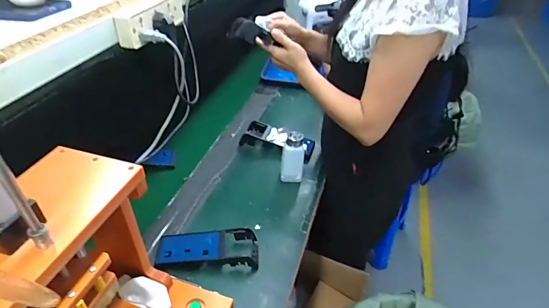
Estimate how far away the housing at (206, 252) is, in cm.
72.8
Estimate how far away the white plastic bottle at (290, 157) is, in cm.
87.5
